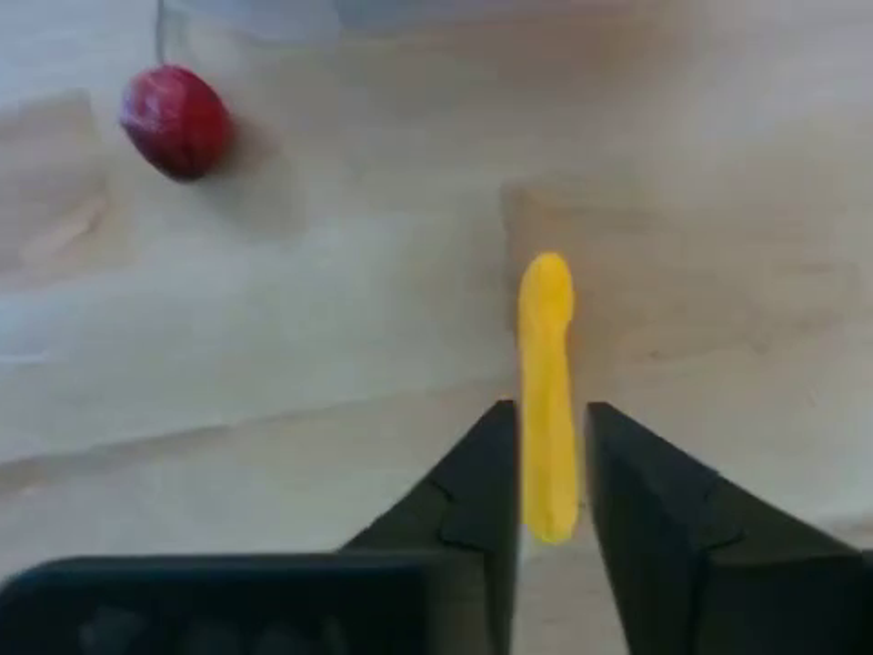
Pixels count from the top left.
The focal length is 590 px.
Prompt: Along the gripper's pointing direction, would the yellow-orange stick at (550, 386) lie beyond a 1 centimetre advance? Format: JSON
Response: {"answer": true}

